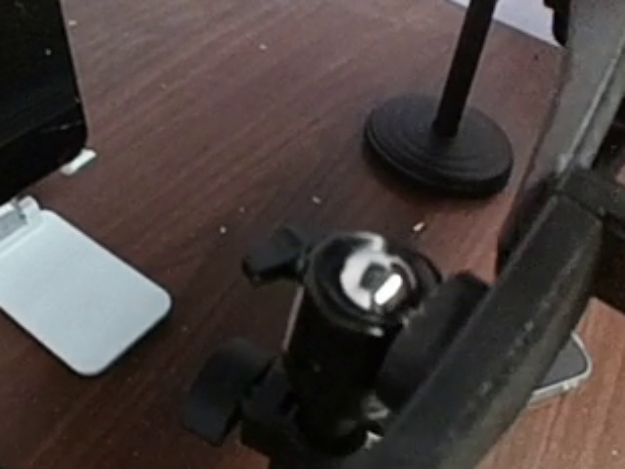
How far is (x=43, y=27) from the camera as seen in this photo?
272 mm

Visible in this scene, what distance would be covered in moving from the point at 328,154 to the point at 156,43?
195 mm

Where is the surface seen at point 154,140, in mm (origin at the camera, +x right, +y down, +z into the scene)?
(-108, -65, 456)

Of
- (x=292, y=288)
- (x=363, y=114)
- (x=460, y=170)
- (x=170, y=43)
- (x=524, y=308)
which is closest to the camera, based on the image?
(x=524, y=308)

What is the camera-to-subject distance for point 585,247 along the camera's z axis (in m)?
0.096

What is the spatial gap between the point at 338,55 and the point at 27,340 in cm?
37.0

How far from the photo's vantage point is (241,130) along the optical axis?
477 millimetres

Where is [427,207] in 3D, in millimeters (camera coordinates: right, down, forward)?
(76, -18, 447)

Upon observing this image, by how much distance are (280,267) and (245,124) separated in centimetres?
36.1

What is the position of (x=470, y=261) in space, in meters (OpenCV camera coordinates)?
(0.098, 0.016, 0.417)

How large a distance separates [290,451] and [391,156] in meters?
0.336

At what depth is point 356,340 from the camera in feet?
0.376

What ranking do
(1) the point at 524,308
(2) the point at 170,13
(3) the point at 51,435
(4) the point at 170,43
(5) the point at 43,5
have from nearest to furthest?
(1) the point at 524,308 → (5) the point at 43,5 → (3) the point at 51,435 → (4) the point at 170,43 → (2) the point at 170,13

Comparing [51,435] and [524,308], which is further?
[51,435]

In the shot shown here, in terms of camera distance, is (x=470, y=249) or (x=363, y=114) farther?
(x=363, y=114)

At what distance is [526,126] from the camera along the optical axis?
547 mm

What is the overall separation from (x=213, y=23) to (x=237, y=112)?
0.471 feet

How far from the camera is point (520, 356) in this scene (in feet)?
0.303

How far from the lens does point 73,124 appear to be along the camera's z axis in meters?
0.306

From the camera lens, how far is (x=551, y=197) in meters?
0.103

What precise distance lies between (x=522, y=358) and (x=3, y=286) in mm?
313

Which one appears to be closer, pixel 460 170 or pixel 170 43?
pixel 460 170

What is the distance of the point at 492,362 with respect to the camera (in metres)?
0.092
